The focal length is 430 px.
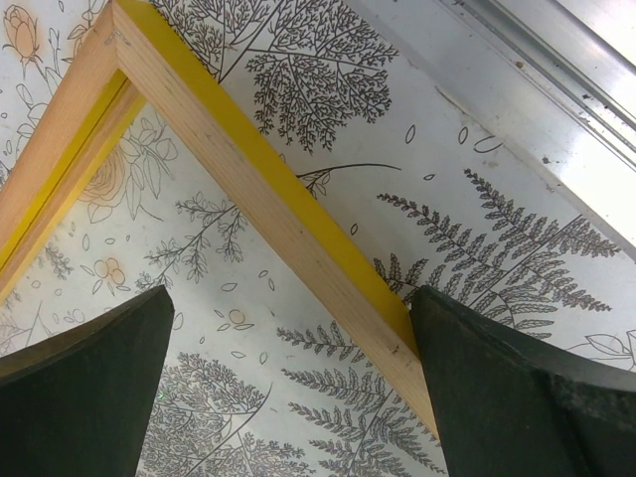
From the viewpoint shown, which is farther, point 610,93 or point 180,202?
point 180,202

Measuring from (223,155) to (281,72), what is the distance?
0.110 ft

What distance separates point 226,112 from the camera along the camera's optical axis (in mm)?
141

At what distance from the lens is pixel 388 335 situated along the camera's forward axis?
0.475 ft

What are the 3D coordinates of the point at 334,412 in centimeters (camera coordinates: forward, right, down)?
(18.2, 0.7, 7.4)

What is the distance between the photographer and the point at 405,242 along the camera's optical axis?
0.485 ft

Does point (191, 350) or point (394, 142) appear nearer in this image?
point (394, 142)

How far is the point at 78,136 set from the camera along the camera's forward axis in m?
0.155

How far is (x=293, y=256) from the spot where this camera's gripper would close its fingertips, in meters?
0.014

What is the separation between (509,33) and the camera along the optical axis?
0.403 feet

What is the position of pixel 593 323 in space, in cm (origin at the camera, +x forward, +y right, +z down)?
(13.9, 8.6, 2.7)

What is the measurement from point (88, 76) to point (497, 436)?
0.518 feet

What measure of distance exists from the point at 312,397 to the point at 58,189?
141mm

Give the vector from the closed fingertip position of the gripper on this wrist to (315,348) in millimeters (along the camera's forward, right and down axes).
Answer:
(25, 9, 25)

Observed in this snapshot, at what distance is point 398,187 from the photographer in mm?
143

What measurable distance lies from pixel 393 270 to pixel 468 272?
0.025 m

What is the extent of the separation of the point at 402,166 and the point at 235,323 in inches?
3.81

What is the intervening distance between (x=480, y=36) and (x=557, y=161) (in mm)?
42

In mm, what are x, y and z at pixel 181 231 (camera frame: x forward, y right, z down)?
(175, -57, -3)

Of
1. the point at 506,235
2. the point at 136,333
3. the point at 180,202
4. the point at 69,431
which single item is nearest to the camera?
the point at 69,431

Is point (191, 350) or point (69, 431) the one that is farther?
point (191, 350)

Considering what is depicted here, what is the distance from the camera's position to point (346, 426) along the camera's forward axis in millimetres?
183

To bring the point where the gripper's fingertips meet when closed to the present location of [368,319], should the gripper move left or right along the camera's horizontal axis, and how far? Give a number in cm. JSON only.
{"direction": "right", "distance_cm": 2.7}

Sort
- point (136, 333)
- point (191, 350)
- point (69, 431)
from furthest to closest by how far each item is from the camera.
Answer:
point (191, 350), point (136, 333), point (69, 431)

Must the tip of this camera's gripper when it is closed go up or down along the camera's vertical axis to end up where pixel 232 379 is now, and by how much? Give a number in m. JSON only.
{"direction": "down", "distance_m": 0.045}

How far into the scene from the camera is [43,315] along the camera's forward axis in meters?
0.222

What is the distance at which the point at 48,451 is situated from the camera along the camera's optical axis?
0.237 feet
